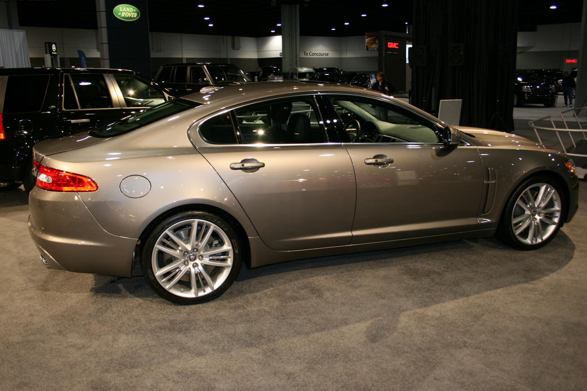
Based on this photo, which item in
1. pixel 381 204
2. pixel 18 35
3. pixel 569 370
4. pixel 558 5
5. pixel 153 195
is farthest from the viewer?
pixel 558 5

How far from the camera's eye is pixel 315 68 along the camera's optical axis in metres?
28.7

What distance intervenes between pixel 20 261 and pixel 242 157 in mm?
2455

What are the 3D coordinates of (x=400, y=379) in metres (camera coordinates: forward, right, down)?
(2.43, 0.57, 0.98)

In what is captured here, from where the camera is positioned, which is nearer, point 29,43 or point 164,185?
point 164,185

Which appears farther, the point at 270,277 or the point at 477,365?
the point at 270,277

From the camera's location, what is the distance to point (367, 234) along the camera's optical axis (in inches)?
140

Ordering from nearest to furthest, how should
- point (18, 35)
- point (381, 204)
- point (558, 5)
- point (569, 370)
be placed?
point (569, 370)
point (381, 204)
point (18, 35)
point (558, 5)

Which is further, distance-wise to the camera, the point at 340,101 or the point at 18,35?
the point at 18,35

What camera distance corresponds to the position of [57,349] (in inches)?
108

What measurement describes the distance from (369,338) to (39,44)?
36.5 meters

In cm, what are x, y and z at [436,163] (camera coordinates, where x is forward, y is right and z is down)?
(364, 115, -26)

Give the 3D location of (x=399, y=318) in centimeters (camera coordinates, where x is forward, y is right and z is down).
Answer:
(304, 71, 82)

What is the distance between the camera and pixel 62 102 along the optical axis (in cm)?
578

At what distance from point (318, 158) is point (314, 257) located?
2.52 ft

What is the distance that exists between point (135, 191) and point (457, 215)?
2563mm

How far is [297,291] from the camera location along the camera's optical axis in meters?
3.47

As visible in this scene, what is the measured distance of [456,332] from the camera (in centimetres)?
287

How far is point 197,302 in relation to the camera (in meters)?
3.25

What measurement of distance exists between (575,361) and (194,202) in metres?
2.46

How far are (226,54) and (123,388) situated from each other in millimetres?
42746

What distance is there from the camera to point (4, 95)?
17.5ft

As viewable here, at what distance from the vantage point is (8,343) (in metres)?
2.79
